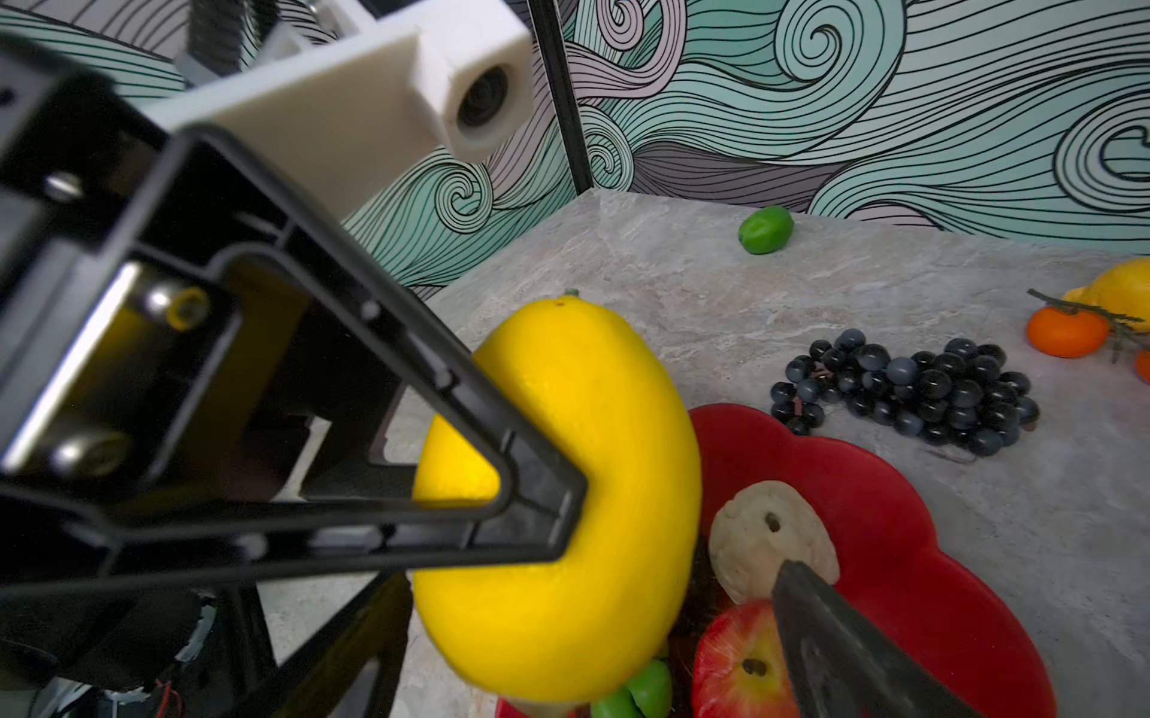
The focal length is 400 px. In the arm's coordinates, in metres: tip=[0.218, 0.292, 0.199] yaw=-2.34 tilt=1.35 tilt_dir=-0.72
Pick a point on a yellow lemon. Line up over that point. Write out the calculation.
Yellow lemon: at (545, 632)
Going straight down, the gripper lands at: (588, 585)
Offset right in the picture: about -0.005 m
Offset up in the picture: about -0.013 m
Picture right, in the arm's axes = (cos(yaw), sin(yaw)) = (cos(-2.34), sin(-2.34)) = (-0.696, -0.718)
Picture up, in the arm's axes = (-sin(yaw), cos(yaw)) = (0.718, -0.696)
Move = offset right * picture right + offset up * picture up = -0.005 * (-0.696, -0.718) + (-0.013) * (0.718, -0.696) = (-0.006, 0.013) m
Goal = tip + move = (0.218, 0.292) + (-0.006, 0.013) = (0.212, 0.305) m
Distance to move = sqrt((-0.006)^2 + 0.013^2) = 0.014 m
Lined up already (within 0.02 m)? 0.014 < 0.02, so yes
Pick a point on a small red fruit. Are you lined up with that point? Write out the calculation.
Small red fruit: at (740, 666)
Going straight down, the gripper lands at: (588, 585)
Offset right in the picture: about 0.041 m
Offset up in the picture: about 0.018 m (measured parallel to the ground, though from here the point appears below the landing spot)
Picture right, in the arm's axes = (cos(yaw), sin(yaw)) = (cos(-2.34), sin(-2.34)) = (-0.696, -0.718)
Picture up, in the arm's axes = (-sin(yaw), cos(yaw)) = (0.718, -0.696)
Move = offset right * picture right + offset up * picture up = 0.041 * (-0.696, -0.718) + 0.018 * (0.718, -0.696) = (-0.016, -0.042) m
Goal = tip + move = (0.218, 0.292) + (-0.016, -0.042) = (0.202, 0.250) m
Distance to move = sqrt((-0.016)^2 + (-0.042)^2) = 0.045 m
Lined up (within 0.02 m)? 0.045 >= 0.02, so no
